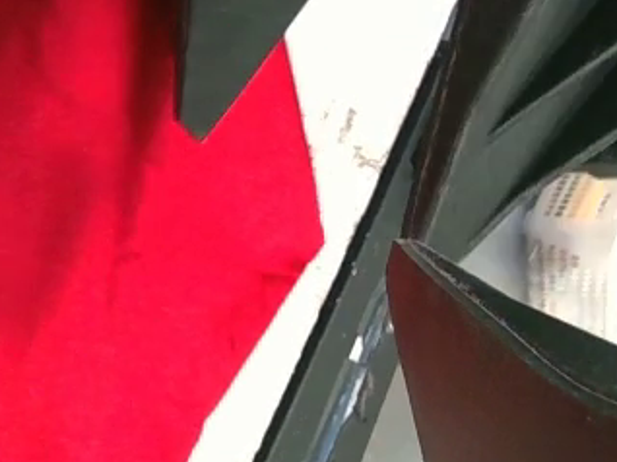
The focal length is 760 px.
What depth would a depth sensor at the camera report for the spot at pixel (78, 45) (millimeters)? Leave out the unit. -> 203
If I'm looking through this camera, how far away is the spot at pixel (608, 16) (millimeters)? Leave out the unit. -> 157
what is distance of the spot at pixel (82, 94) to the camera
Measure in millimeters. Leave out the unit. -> 208
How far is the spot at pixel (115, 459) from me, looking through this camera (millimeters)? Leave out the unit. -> 249
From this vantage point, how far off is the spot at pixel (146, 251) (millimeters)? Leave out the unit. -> 249
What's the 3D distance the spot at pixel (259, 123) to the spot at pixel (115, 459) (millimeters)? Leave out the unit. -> 132
